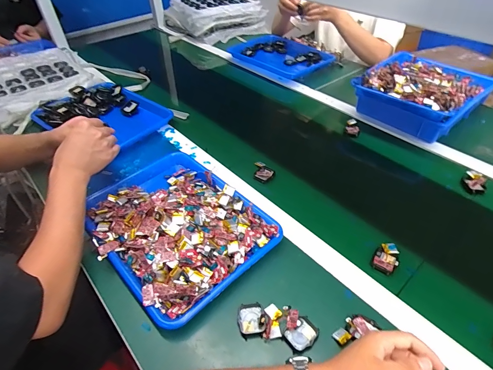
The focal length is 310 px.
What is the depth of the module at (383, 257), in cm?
51.9
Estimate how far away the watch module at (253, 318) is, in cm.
45.0
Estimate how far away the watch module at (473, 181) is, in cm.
64.5
